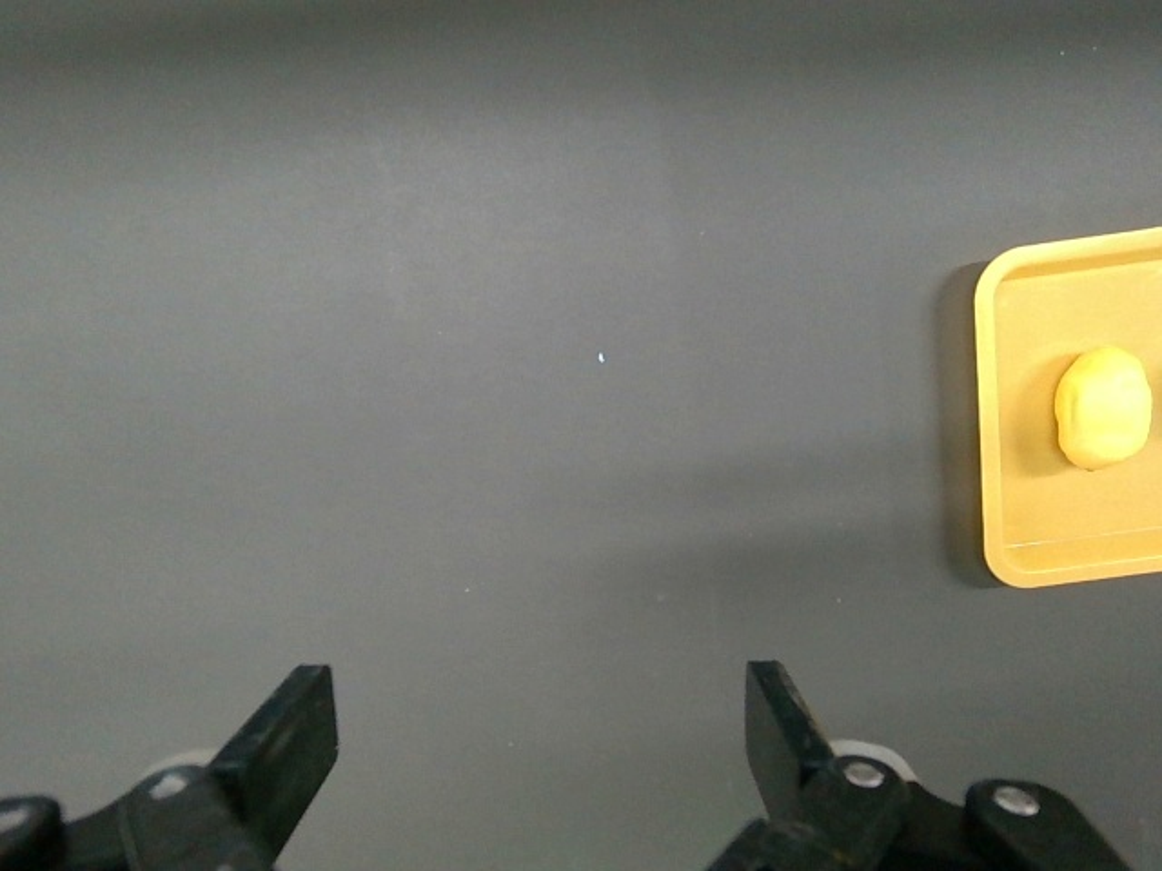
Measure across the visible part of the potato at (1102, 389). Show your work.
Physical size: about 8.9 cm
Opposite edges: (1102, 347), (1102, 467)
Size in the image = 467 - 347 = 120 px
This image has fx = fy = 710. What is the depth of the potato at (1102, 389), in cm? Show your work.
Distance from the camera = focal length * physical size / size in the image = 710 * 8.9 / 120 = 52.7 cm
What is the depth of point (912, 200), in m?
0.530
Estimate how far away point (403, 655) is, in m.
0.593
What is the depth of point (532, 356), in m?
0.552
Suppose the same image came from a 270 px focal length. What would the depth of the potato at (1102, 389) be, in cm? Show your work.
Distance from the camera = focal length * physical size / size in the image = 270 * 8.9 / 120 = 20.0 cm
